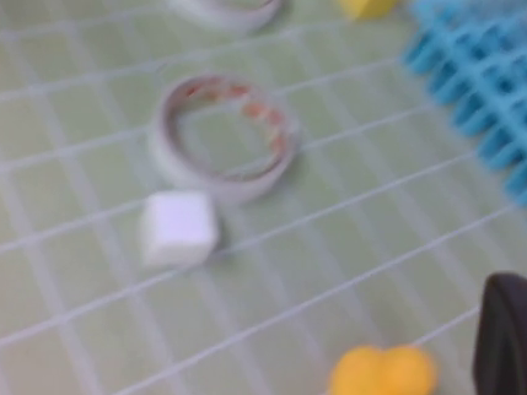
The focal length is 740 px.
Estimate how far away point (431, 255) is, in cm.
48.9
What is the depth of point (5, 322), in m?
0.38
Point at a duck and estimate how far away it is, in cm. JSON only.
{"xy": [380, 379], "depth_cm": 38.8}
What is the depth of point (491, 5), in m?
0.59
